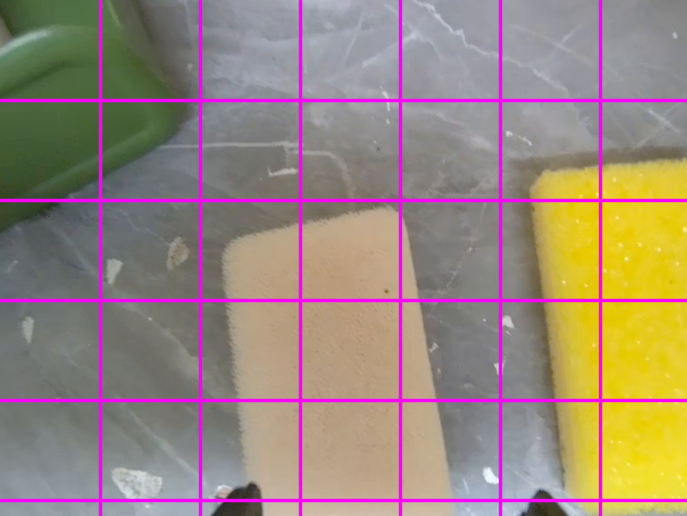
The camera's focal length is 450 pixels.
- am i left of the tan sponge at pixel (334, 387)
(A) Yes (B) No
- (B)
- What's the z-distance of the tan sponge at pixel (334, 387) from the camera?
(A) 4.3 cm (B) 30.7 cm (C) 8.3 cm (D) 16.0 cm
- (D)
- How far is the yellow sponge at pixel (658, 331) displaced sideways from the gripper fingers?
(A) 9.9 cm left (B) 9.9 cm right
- (B)
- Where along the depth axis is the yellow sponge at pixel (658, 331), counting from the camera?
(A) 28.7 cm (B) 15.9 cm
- (B)
